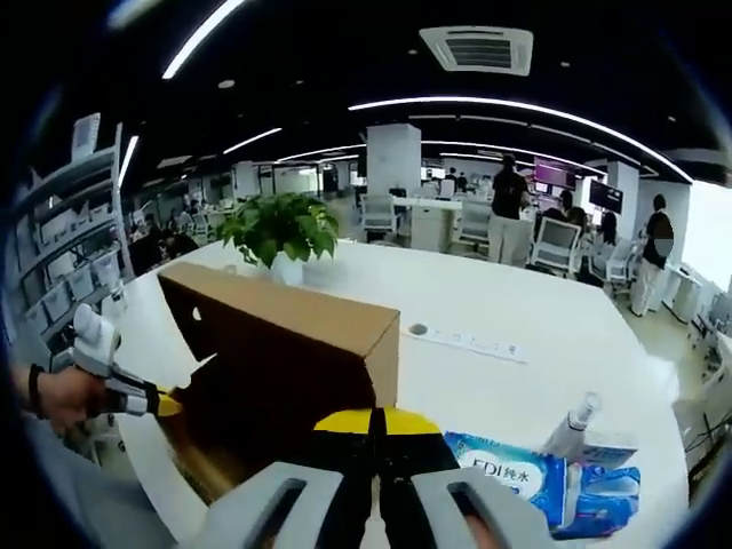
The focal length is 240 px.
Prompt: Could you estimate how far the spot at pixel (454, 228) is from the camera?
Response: 10.5 feet

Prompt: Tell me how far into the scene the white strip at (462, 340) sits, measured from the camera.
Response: 1.6 feet

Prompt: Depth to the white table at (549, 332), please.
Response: 1.6 feet

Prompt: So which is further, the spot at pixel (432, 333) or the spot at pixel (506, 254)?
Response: the spot at pixel (506, 254)

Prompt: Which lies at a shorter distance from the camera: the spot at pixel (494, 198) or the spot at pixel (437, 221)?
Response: the spot at pixel (494, 198)

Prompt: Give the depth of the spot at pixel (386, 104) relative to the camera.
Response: 10.4 feet

